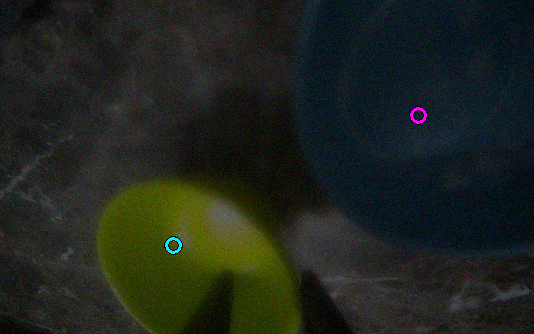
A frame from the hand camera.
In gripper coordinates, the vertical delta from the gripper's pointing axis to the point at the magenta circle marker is 0.069 m up.
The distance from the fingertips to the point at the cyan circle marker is 0.074 m.
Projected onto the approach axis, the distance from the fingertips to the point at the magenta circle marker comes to 0.032 m.
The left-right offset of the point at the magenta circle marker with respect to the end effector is 0.076 m right.
